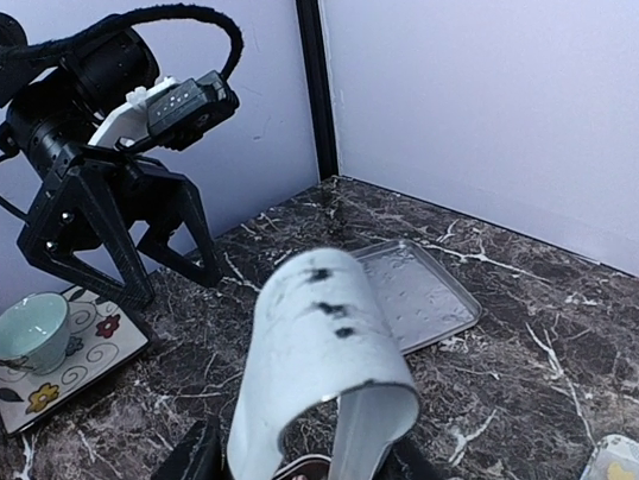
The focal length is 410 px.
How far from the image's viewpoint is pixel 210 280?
281mm

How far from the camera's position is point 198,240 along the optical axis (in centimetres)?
28.3

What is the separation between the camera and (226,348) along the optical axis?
432 mm

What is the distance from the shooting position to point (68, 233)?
19.6cm

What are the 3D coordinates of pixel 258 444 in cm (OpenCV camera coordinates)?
(-1.0, 3.5, 6.2)

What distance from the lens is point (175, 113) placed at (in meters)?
0.218

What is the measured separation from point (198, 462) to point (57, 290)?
58.1cm

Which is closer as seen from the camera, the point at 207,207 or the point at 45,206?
the point at 45,206

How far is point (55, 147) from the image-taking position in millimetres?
227

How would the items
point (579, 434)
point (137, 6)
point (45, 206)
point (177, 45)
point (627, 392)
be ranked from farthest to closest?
point (177, 45)
point (137, 6)
point (627, 392)
point (579, 434)
point (45, 206)

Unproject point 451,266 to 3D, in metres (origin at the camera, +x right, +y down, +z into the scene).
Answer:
(0.173, 0.035, 0.513)

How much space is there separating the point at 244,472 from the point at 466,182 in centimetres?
61.9

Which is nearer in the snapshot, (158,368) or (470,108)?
(158,368)

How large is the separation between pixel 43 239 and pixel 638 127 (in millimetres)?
600

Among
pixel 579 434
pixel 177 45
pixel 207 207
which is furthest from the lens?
pixel 207 207

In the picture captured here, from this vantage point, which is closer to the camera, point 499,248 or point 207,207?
point 499,248

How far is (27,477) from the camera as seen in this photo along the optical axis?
28.2 cm

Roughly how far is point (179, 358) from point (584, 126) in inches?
22.63

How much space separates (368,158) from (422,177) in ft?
0.393

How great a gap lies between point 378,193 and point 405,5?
0.323 m

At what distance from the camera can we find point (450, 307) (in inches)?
17.63

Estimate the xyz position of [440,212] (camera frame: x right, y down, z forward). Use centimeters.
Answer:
(19.3, -4.4, 63.2)

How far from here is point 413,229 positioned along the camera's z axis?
59.6cm
